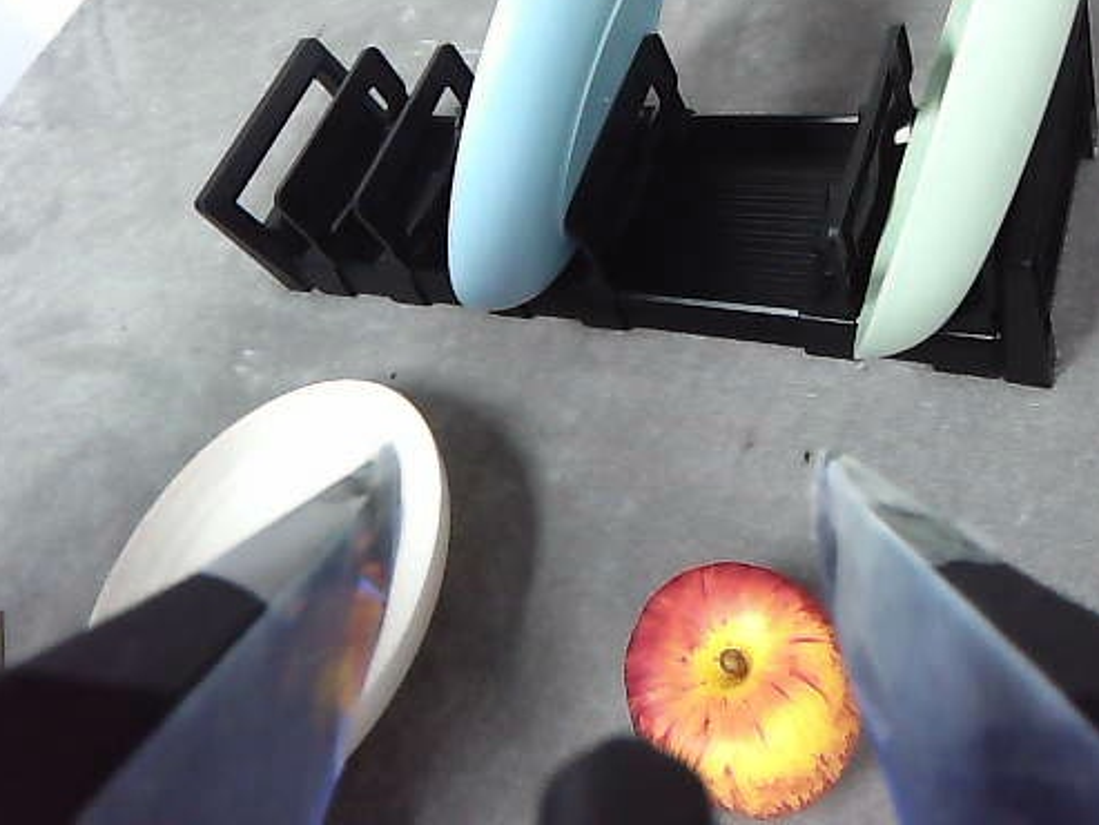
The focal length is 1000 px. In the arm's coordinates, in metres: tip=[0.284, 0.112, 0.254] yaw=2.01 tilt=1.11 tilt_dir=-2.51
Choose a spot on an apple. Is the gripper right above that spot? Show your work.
Apple: at (738, 687)
Going straight down, the gripper lands: below the image
Offset right in the image ≈ -0.026 m
Offset up in the image ≈ 0.034 m
Image right, in the arm's axes = (cos(yaw), sin(yaw)) = (cos(2.01), sin(2.01)) = (-0.425, 0.905)
Image up, in the arm's axes = (-sin(yaw), cos(yaw)) = (-0.905, -0.425)
Move = offset right × image right + offset up × image up = -0.026 × (-0.425, 0.905) + 0.034 × (-0.905, -0.425) = (-0.020, -0.038) m
Target = tip + move = (0.284, 0.112) + (-0.020, -0.038) = (0.264, 0.074) m
Length of the move = √((-0.020)² + (-0.038)²) = 0.043 m
Lined up (within 0.02 m)? 0.043 ≥ 0.02, so no
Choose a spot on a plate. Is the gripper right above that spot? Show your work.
Plate: at (270, 493)
Going straight down, the gripper lands: below the image
Offset right in the image ≈ -0.256 m
Offset up in the image ≈ 0.166 m
Image right, in the arm's axes = (cos(yaw), sin(yaw)) = (cos(2.01), sin(2.01)) = (-0.425, 0.905)
Image up, in the arm's axes = (-sin(yaw), cos(yaw)) = (-0.905, -0.425)
Move = offset right × image right + offset up × image up = -0.256 × (-0.425, 0.905) + 0.166 × (-0.905, -0.425) = (-0.041, -0.302) m
Target = tip + move = (0.284, 0.112) + (-0.041, -0.302) = (0.243, -0.190) m
Length of the move = √((-0.041)² + (-0.302)²) = 0.305 m
Lined up (within 0.02 m)? 0.305 ≥ 0.02, so no
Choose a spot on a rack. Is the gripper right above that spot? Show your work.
Rack: at (750, 212)
Going straight down, the gripper lands: below the image
Offset right in the image ≈ -0.013 m
Offset up in the image ≈ 0.258 m
Image right, in the arm's axes = (cos(yaw), sin(yaw)) = (cos(2.01), sin(2.01)) = (-0.425, 0.905)
Image up, in the arm's axes = (-sin(yaw), cos(yaw)) = (-0.905, -0.425)
Move = offset right × image right + offset up × image up = -0.013 × (-0.425, 0.905) + 0.258 × (-0.905, -0.425) = (-0.228, -0.121) m
Target = tip + move = (0.284, 0.112) + (-0.228, -0.121) = (0.056, -0.009) m
Length of the move = √((-0.228)² + (-0.121)²) = 0.258 m
Lined up (within 0.02 m)? 0.258 ≥ 0.02, so no
